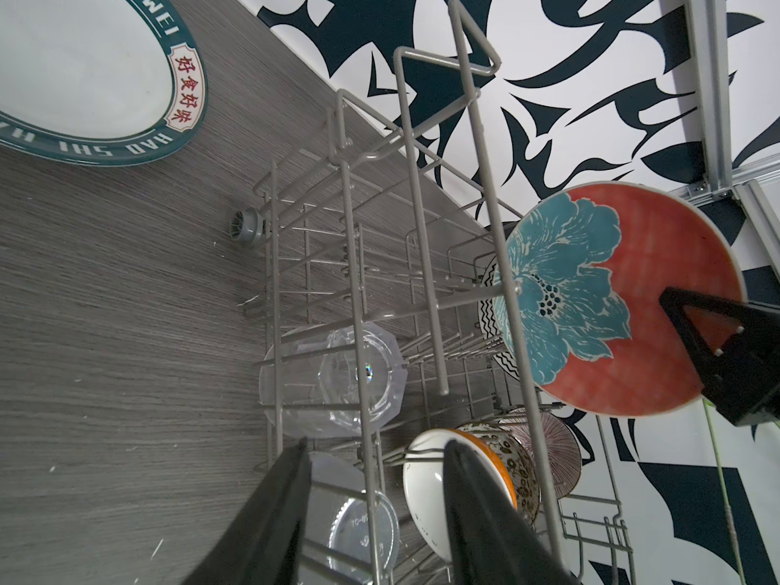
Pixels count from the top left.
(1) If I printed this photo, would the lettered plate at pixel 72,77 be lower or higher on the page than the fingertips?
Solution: Higher.
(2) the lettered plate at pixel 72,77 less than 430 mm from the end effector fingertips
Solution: Yes.
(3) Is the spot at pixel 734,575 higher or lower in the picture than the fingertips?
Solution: Lower.
